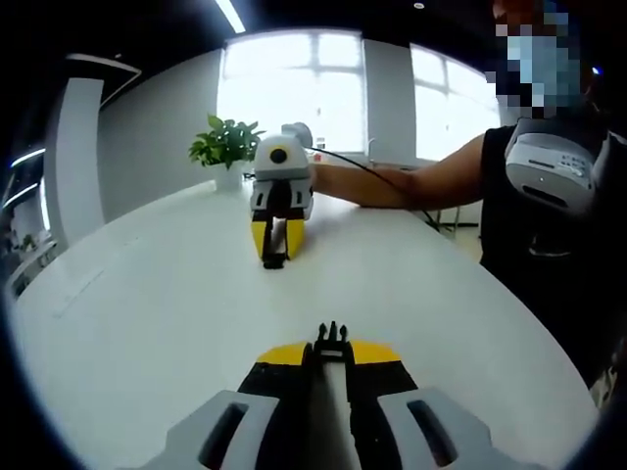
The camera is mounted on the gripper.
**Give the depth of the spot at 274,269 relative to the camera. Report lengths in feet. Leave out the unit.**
0.8

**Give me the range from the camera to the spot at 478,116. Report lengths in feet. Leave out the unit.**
6.5

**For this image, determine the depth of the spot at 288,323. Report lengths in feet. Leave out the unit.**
0.5

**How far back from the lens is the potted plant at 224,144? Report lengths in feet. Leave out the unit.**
2.4

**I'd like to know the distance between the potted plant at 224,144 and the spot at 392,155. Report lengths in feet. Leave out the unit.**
6.7

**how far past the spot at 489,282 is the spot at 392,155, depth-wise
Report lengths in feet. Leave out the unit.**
6.7

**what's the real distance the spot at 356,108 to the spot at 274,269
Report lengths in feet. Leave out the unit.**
8.2

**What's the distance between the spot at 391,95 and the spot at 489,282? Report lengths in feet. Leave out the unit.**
8.6

